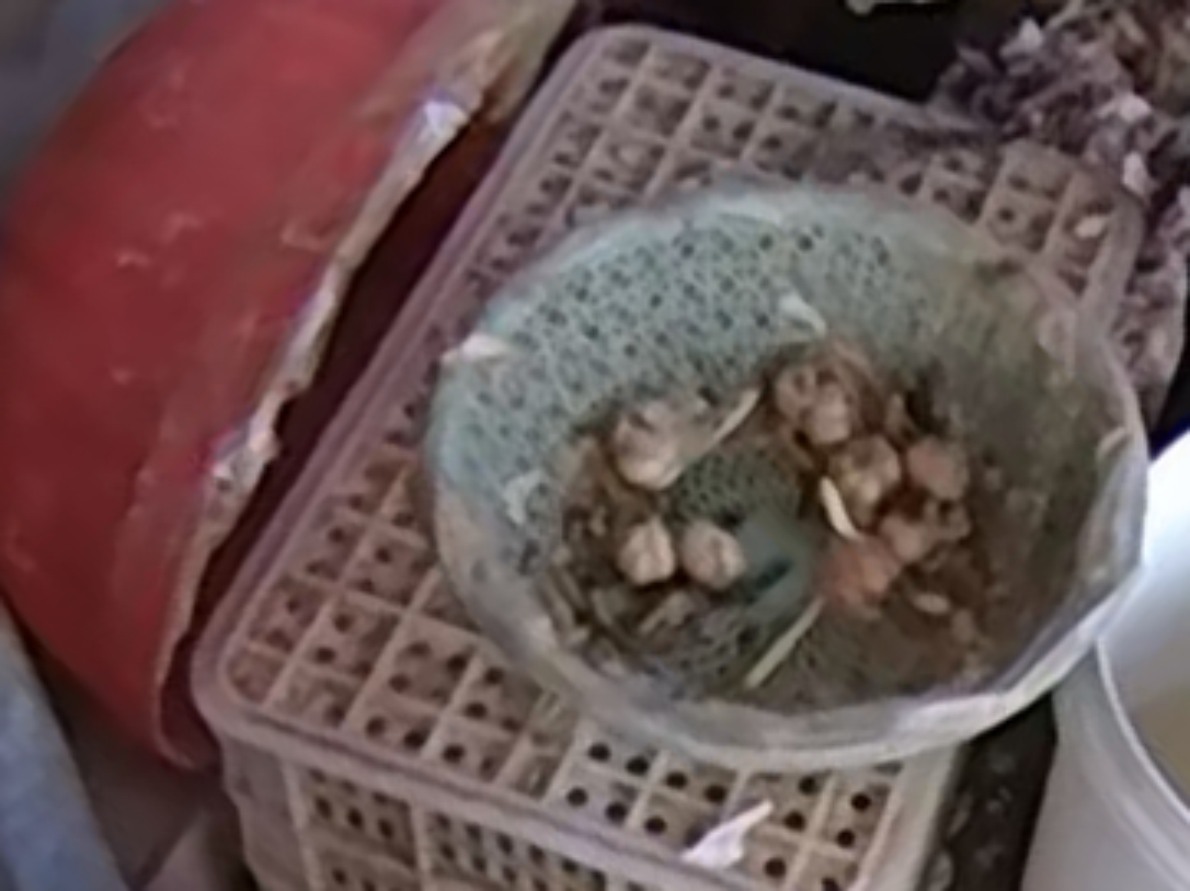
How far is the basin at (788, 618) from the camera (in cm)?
110.2
